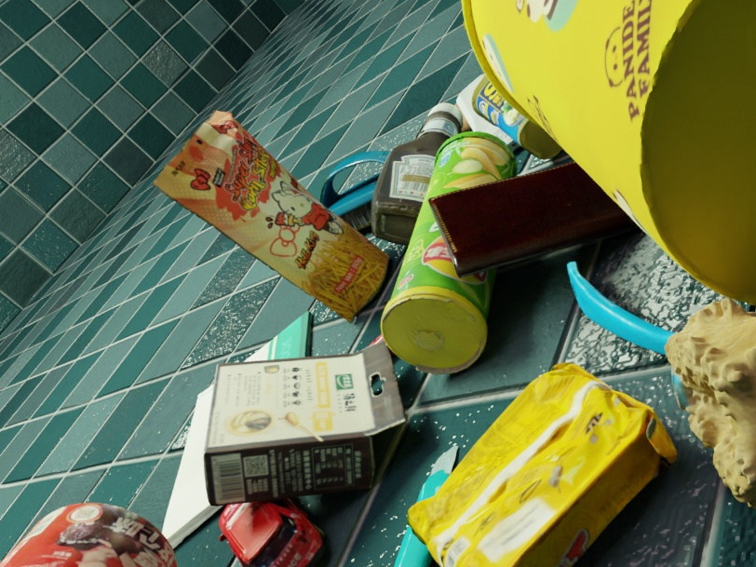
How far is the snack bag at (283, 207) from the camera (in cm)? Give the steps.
Edges: (185, 143), (370, 301)
Actual span across the view: about 21.8 cm
Span in pixels = sqrt((370 - 185)^2 + (301 - 143)^2) = 243 px
Focal length: about 850 px
Distance = focal length * actual span / span in pixels = 850 * 21.8 / 243 = 76.3 cm
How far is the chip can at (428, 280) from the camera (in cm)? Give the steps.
Edges: (497, 138), (421, 370)
Actual span across the view: about 18.5 cm
Span in pixels = sqrt((497 - 421)^2 + (370 - 138)^2) = 244 px
Distance = focal length * actual span / span in pixels = 850 * 18.5 / 244 = 64.4 cm
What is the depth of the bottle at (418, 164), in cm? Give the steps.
Edges: (449, 103), (377, 238)
Actual span across the view: about 14.4 cm
Span in pixels = sqrt((449 - 377)^2 + (238 - 103)^2) = 153 px
Distance = focal length * actual span / span in pixels = 850 * 14.4 / 153 = 80.0 cm
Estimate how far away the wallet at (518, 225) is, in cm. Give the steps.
Edges: (446, 244), (612, 199)
Actual span across the view: about 11.7 cm
Span in pixels = sqrt((612 - 446)^2 + (244 - 199)^2) = 172 px
Distance = focal length * actual span / span in pixels = 850 * 11.7 / 172 = 57.8 cm
